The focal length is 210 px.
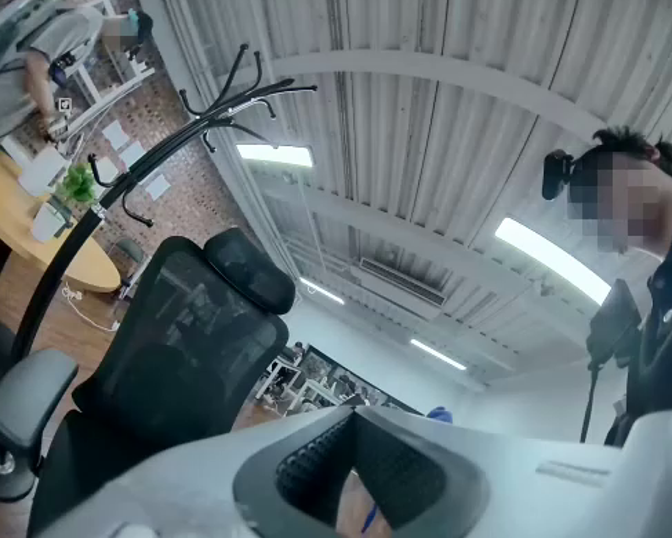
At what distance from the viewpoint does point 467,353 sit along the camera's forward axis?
3336 mm

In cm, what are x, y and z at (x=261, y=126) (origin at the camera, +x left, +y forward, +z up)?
(97.8, 245.9, 189.0)

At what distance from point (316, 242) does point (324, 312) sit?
190.7 centimetres

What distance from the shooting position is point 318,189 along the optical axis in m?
3.015

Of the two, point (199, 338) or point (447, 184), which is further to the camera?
point (447, 184)

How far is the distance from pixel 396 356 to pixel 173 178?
5.215 meters

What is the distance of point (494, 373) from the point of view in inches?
128.73

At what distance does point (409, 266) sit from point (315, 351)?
2.667 m

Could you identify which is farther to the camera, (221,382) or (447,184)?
(447,184)

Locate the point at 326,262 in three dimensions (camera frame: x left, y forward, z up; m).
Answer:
(0.189, 4.089, 0.124)

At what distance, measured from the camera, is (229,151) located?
2713 mm

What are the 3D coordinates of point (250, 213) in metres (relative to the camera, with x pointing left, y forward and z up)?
(1.549, 3.670, 1.037)

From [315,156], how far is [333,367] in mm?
3801

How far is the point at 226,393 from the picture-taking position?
22.39 inches

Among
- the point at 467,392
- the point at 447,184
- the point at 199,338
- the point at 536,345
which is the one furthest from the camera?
the point at 467,392

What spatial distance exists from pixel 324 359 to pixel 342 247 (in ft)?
7.751

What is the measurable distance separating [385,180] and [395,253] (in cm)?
107.7

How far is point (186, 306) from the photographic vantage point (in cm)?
53.8

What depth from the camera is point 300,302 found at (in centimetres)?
530.6

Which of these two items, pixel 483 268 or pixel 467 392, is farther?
pixel 467 392

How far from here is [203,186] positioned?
288.8 cm

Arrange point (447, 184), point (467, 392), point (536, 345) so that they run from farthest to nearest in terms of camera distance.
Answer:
1. point (467, 392)
2. point (536, 345)
3. point (447, 184)

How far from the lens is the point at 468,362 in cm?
351.7
